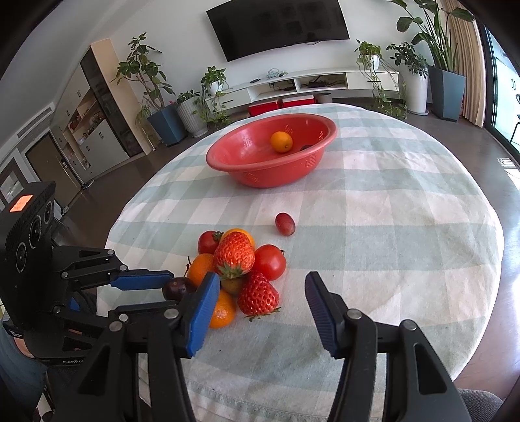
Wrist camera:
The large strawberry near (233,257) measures 3.5 centimetres across.
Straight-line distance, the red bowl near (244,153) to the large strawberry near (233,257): 24.6 centimetres.
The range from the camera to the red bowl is 34.2 centimetres.
